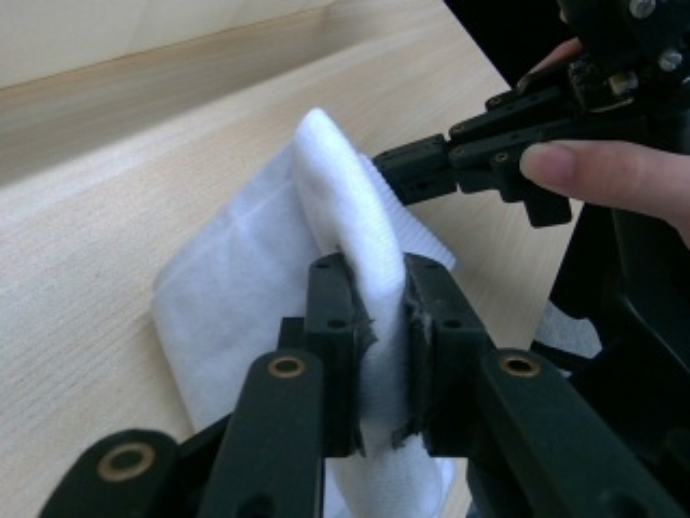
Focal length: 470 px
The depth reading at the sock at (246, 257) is 0.127 m.
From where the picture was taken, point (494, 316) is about 0.266 m away.
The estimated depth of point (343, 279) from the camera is 0.094 m.
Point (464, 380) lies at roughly 0.076 m from the camera.
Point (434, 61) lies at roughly 0.346 m from the camera.
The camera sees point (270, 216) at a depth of 0.127 m.
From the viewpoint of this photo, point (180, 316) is 0.131 m away.
